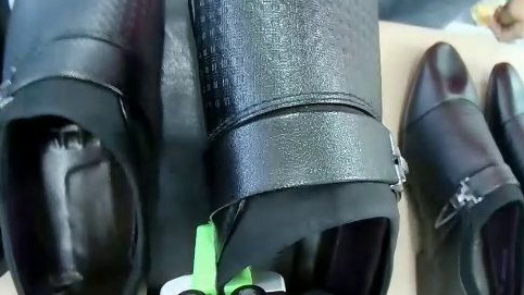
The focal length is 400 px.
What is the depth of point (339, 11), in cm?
11.1
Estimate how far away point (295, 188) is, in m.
0.099
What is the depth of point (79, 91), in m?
0.135
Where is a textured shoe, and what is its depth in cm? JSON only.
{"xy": [304, 159], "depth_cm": 9.9}
